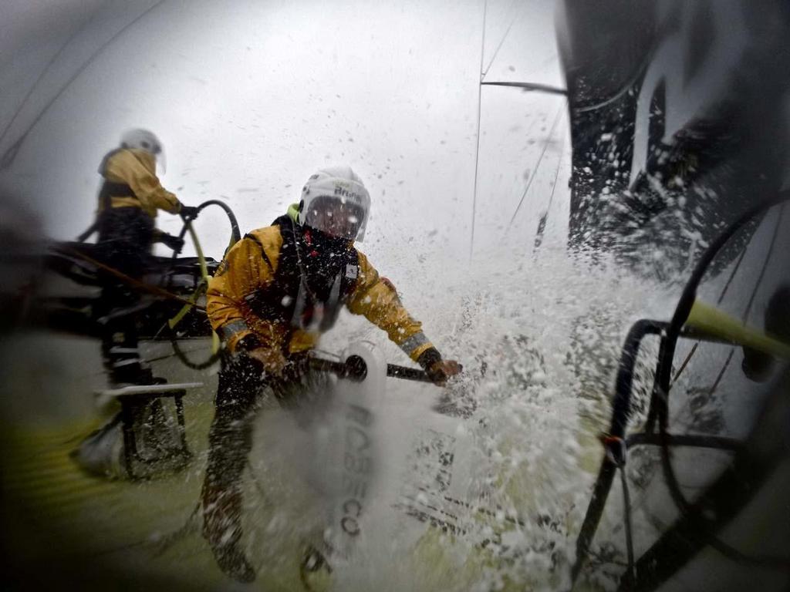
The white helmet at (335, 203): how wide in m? 0.28 meters.
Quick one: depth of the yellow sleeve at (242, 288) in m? 2.20 meters.
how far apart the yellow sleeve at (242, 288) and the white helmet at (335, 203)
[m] 0.55 meters.
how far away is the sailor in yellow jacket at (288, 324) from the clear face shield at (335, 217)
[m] 0.51 meters.
